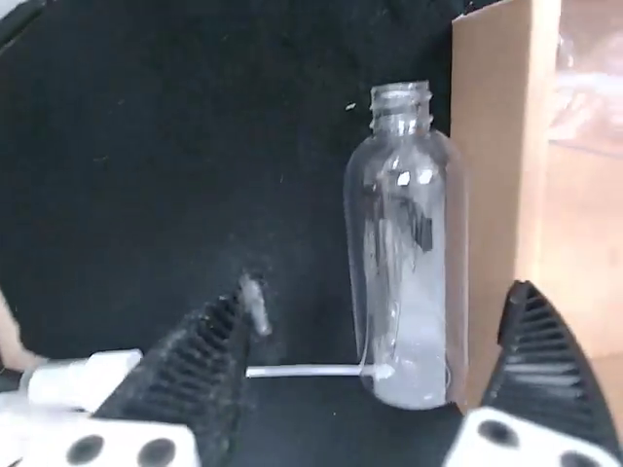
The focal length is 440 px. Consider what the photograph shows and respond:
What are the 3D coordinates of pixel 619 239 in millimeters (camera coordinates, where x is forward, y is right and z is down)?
(195, 139, 5)

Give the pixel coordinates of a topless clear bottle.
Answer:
(402, 262)

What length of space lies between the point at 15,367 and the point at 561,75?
9.70 inches

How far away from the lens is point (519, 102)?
0.390 ft

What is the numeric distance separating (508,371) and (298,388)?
0.12 metres

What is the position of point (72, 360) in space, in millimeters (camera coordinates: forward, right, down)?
(184, -97, 55)

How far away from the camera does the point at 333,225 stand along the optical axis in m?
0.18

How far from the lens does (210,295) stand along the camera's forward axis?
0.592 ft

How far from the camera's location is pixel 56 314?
0.581ft

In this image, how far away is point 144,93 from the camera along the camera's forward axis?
0.512 feet

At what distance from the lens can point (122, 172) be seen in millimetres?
163

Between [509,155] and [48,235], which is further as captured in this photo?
[48,235]

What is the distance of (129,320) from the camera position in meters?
0.18

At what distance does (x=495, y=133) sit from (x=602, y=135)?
7.6 cm

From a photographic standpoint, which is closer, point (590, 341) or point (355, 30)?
point (355, 30)

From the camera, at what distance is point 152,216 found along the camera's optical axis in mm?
169

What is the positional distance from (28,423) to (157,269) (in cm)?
8.1
